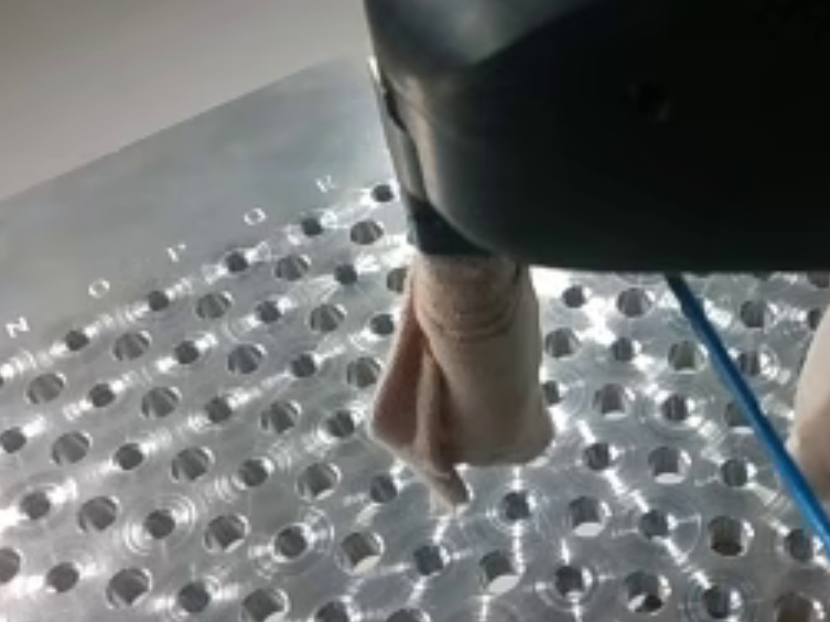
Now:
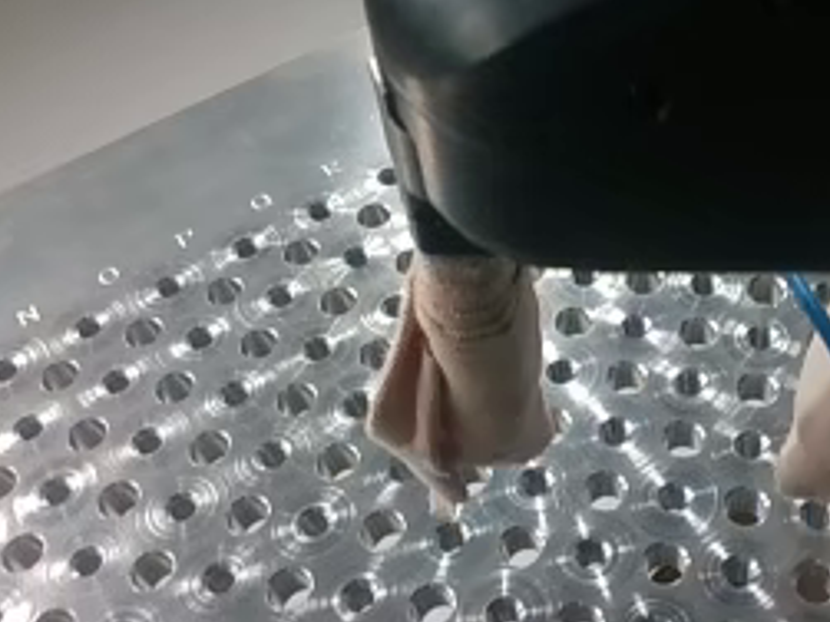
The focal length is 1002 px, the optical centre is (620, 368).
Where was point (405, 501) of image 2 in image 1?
[384, 523]
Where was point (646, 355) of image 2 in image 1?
[634, 379]
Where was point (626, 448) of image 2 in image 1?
[609, 474]
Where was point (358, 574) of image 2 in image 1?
[335, 596]
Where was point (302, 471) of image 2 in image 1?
[285, 489]
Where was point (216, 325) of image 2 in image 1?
[204, 341]
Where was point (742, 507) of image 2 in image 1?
[725, 536]
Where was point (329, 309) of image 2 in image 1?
[317, 326]
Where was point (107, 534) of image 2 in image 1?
[85, 550]
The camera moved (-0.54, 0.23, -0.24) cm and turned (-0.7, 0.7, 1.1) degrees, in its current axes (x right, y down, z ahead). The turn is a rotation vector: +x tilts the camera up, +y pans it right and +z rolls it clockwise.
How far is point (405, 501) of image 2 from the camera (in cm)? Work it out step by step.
In image 1: (384, 523)
Lens distortion: small
Corrected for the turn = (384, 523) rotated by (0.7, -0.7, -1.1) degrees = (374, 516)
Shift in x = 374 − 405 = -31 px
Pixels from centre = 374 − 620 = -246 px
Depth = (focal length × move right − pixels from centre × move ahead) ÷ shift = (1002 × (-0.54) − (-246) × (-0.24)) ÷ (-31) = (-541.08 − 59.04) ÷ (-31) = -600.12 ÷ (-31) = 19.4 cm
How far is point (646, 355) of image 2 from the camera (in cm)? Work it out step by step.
In image 1: (634, 379)
Lens distortion: small
Corrected for the turn = (634, 379) rotated by (0.7, -0.7, -1.1) degrees = (622, 367)
Shift in x = 622 − 646 = -24 px
Pixels from centre = 622 − 620 = 2 px
Depth = (focal length × move right − pixels from centre × move ahead) ÷ shift = (1002 × (-0.54) − 2 × (-0.24)) ÷ (-24) = (-541.08 − (-0.48)) ÷ (-24) = -540.6 ÷ (-24) = 22.5 cm
